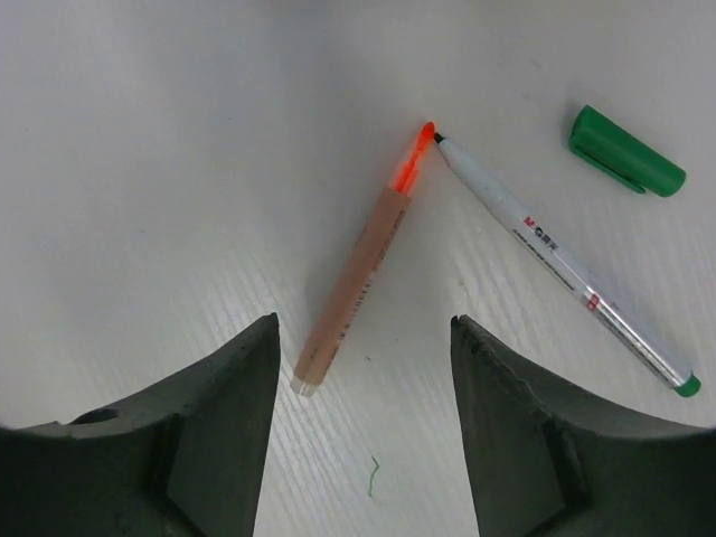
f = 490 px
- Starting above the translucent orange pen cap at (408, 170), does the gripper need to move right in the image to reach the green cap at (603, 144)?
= yes
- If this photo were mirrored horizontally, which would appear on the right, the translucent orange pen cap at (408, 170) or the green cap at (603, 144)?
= the translucent orange pen cap
